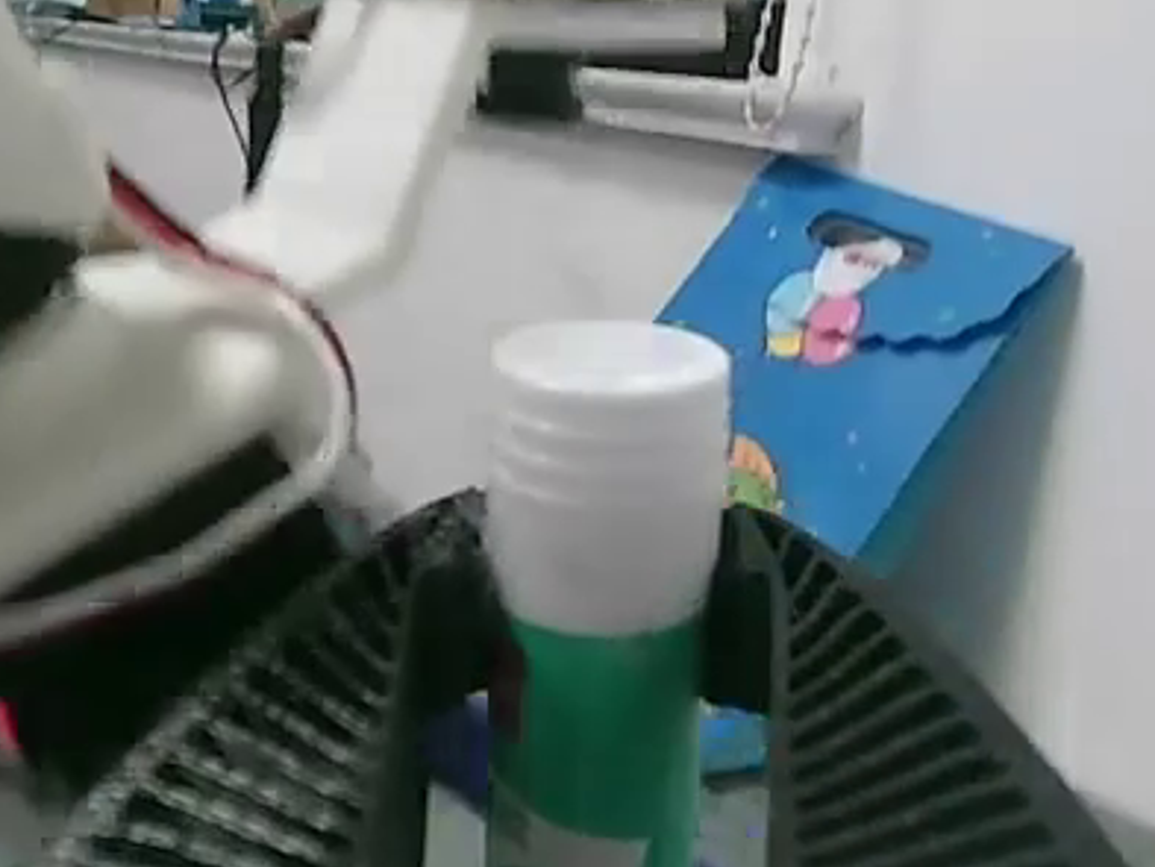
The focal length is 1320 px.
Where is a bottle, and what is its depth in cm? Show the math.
Pixel: (609, 451)
Opposite edges: (503, 647), (697, 657)
Span in pixels = √((697 − 503)² + (657 − 647)²) = 194 px
Real span ≈ 1.7 cm
Depth = focal length × real span / span in pixels = 1320 × 1.7 / 194 = 11.6 cm
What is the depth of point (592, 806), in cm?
12.0
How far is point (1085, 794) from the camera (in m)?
0.530
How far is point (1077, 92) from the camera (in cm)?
54.0
